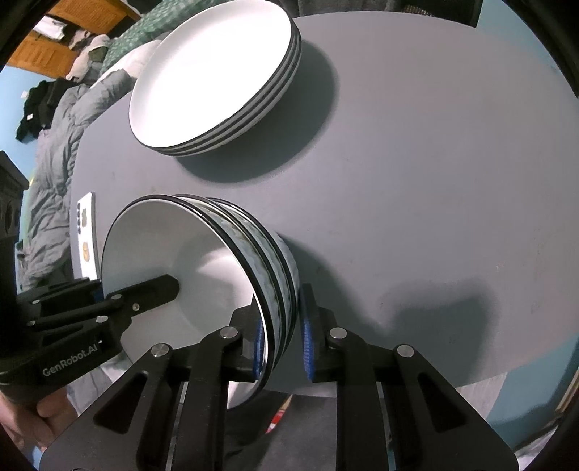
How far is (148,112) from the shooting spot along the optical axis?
173mm

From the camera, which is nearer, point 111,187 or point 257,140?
point 257,140

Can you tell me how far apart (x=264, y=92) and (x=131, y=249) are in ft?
0.410

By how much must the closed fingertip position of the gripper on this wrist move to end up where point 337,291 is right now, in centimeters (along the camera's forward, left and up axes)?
(2.5, -4.0, -0.3)

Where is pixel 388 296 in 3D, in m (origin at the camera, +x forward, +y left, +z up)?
(0.143, -0.077, -0.043)

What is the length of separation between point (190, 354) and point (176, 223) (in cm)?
7.5

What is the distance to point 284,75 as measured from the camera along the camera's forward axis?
0.123m

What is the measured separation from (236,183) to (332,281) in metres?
0.107

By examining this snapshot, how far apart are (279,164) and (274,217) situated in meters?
0.041

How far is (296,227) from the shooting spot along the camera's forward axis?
0.531ft

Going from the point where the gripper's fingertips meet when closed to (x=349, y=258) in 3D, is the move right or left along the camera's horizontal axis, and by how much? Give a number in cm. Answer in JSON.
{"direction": "right", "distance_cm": 4.7}

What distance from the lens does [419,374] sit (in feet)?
0.173

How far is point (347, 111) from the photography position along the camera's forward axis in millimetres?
146

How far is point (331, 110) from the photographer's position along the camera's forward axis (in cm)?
15.0

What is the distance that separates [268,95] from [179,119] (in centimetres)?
10.9

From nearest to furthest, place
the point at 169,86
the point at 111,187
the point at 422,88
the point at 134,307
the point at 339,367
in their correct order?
the point at 339,367
the point at 134,307
the point at 422,88
the point at 169,86
the point at 111,187

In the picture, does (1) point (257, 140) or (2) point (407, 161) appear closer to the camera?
(2) point (407, 161)

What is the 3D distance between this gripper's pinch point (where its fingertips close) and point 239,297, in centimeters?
3.1

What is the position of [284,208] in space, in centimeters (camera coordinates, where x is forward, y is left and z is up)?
(16.4, -0.3, 2.0)

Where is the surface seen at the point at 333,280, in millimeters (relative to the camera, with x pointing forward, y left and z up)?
(155, -37, -32)

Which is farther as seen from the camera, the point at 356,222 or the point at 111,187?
the point at 111,187

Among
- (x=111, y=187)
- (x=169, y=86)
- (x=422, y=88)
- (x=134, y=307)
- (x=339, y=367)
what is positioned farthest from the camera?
(x=111, y=187)

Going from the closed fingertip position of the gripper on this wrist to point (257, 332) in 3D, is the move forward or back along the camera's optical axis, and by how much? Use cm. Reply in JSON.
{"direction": "back", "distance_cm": 5.0}

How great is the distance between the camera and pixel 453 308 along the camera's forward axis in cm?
12.6

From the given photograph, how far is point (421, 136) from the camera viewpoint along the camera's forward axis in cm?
13.0

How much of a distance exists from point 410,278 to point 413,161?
0.084 m

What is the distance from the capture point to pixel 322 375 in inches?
2.53
